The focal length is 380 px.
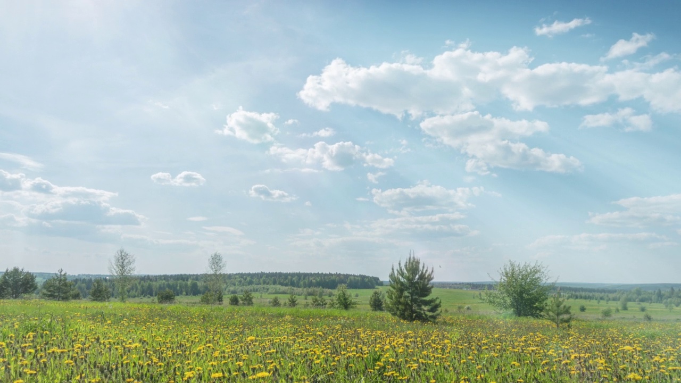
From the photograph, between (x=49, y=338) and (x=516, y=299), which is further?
(x=516, y=299)

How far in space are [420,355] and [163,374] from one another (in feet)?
15.3

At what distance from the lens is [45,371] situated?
20.8ft

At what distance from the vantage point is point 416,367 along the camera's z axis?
6.36 m

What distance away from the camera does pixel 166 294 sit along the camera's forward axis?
5716 cm

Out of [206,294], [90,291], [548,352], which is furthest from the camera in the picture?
[90,291]

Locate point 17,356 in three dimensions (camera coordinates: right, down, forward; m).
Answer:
(-5.90, 3.02, 6.97)

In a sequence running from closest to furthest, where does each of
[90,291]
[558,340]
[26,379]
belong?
1. [26,379]
2. [558,340]
3. [90,291]

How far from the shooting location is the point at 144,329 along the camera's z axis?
11.8 metres

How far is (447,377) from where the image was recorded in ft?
19.4

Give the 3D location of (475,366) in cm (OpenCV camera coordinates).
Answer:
(235, 306, 665)

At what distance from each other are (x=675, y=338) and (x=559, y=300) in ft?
29.8

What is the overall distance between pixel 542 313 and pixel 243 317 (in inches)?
1414

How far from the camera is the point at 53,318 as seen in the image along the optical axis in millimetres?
13312

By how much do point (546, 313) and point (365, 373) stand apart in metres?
21.1

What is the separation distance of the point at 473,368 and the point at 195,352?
17.6ft

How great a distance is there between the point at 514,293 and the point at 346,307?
714 inches

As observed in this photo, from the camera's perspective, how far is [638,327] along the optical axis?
2053 cm

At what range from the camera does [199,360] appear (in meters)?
7.18

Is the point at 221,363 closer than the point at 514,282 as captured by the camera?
Yes

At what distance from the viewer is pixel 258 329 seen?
12.6 metres

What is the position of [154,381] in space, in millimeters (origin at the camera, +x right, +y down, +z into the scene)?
(-2968, 3019, 6062)

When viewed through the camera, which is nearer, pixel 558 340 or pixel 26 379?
pixel 26 379
